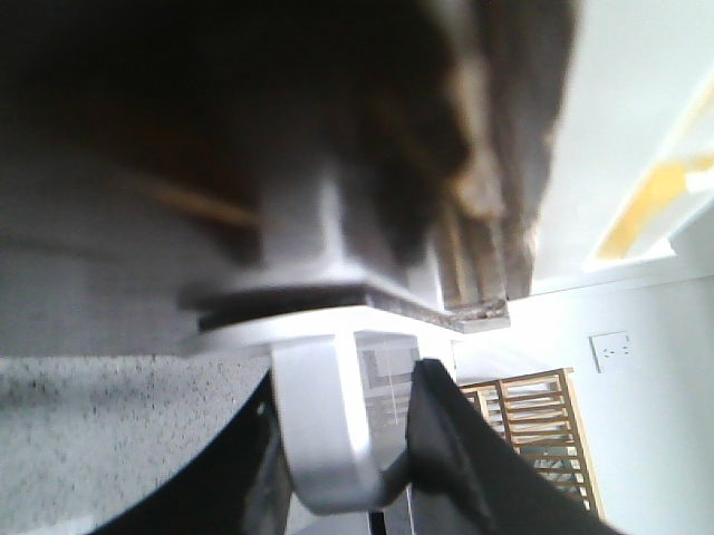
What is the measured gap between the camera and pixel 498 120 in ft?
0.22

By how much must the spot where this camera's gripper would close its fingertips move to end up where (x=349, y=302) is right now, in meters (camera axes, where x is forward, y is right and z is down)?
(0.008, -0.001, -0.020)

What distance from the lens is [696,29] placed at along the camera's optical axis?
0.07 metres

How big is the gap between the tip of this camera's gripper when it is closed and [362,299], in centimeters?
2.2

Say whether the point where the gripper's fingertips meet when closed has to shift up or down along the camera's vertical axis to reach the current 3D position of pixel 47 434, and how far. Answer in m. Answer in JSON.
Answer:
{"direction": "down", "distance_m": 0.041}

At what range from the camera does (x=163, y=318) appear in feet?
0.37

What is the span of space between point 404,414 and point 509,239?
2.01 inches

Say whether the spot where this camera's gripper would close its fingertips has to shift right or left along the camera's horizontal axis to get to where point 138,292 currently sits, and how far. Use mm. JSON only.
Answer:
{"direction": "left", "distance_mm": 37}

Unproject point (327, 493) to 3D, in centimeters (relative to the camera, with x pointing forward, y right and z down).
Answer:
(8.9, -0.5, 4.0)

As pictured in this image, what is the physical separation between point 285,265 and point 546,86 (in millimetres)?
49

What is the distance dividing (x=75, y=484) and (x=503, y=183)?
22.1cm

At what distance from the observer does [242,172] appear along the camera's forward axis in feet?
0.20

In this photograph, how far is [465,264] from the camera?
142 millimetres

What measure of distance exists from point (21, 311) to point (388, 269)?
0.209ft

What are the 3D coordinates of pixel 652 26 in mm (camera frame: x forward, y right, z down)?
(62, 33, -24)

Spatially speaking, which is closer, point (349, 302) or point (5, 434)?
point (349, 302)

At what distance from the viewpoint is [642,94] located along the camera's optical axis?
0.08m

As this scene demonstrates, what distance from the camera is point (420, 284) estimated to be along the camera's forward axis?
0.14 metres

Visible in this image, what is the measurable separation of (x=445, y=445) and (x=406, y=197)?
3.8 cm

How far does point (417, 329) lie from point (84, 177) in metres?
0.12

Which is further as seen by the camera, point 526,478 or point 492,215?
point 492,215

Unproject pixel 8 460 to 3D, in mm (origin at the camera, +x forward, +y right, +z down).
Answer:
(199, -126, 78)

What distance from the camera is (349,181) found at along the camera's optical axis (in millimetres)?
68

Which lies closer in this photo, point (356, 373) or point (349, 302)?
point (356, 373)

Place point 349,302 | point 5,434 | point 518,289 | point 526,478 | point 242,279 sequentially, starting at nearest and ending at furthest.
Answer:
point 526,478
point 242,279
point 349,302
point 5,434
point 518,289

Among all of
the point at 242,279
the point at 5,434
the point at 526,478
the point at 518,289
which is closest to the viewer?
the point at 526,478

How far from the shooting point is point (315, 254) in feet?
0.29
